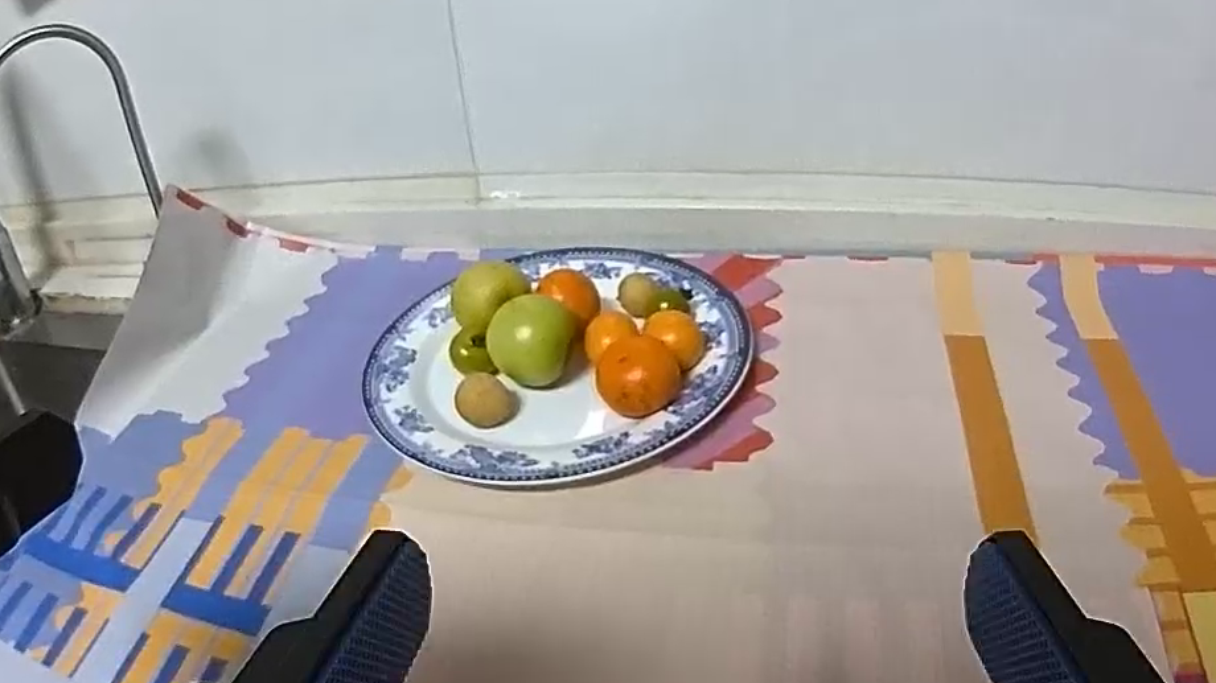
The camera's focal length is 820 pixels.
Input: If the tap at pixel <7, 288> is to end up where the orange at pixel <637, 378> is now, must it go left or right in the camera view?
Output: right
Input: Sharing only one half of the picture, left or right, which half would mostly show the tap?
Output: left
